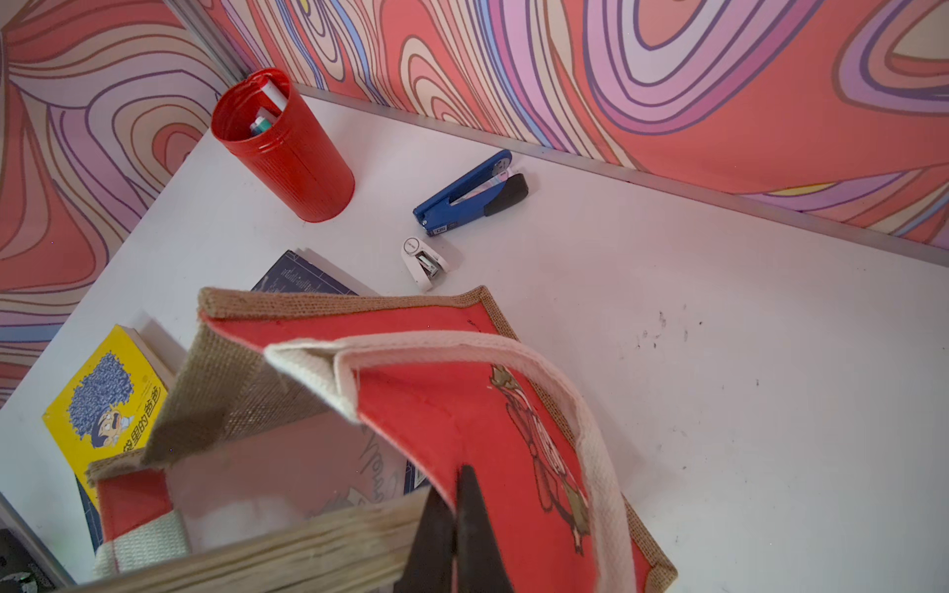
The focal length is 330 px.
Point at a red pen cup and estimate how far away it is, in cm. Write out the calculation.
Pixel: (291, 157)
Endpoints: (253, 172), (320, 126)
Span in the image = √((320 - 253)² + (172 - 126)²) = 81 px
True span ≈ 9.9 cm
Depth = focal length · true span / span in the image = 330 · 9.9 / 81 = 40.3 cm
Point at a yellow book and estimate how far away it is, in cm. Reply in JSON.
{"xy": [100, 416], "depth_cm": 42.4}
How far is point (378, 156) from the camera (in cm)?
53.3
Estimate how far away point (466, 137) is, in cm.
52.5
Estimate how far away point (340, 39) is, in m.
0.516
